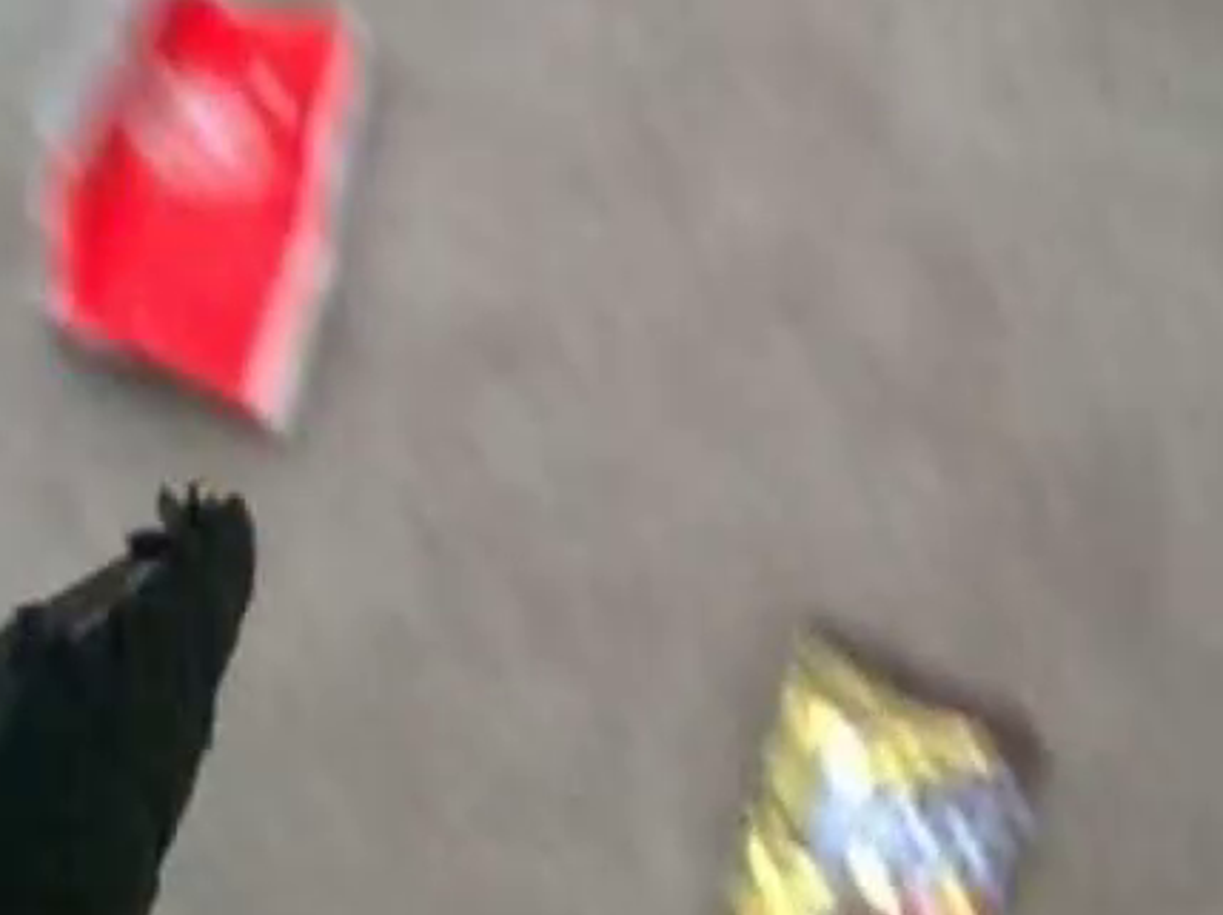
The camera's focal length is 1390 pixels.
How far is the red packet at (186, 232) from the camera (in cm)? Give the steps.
True size ≈ 11.9 cm
Edge pixels: (151, 359), (248, 10)
Size in pixels = √((248 − 151)² + (359 − 10)²) = 362 px
Distance = focal length × true size ÷ size in pixels = 1390 × 11.9 ÷ 362 = 45.7 cm
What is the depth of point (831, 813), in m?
0.385
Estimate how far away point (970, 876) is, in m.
0.387
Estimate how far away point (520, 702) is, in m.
0.405
